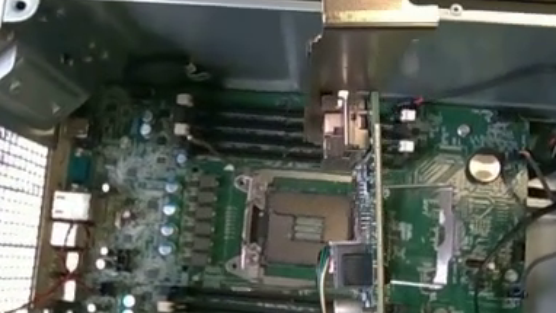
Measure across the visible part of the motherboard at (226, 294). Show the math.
Physical size ≈ 26.2 cm
Edges: (70, 297), (472, 290)
Size in pixels = √((472 − 70)² + (297 − 290)²) = 402 px
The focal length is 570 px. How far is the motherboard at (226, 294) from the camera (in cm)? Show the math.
Distance from the camera = focal length × physical size ÷ size in pixels = 570 × 26.2 ÷ 402 = 37.1 cm
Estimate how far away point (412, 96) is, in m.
0.374
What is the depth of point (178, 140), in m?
0.390
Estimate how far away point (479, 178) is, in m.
0.375
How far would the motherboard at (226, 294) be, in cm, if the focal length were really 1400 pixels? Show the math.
Distance from the camera = focal length × physical size ÷ size in pixels = 1400 × 26.2 ÷ 402 = 91.2 cm
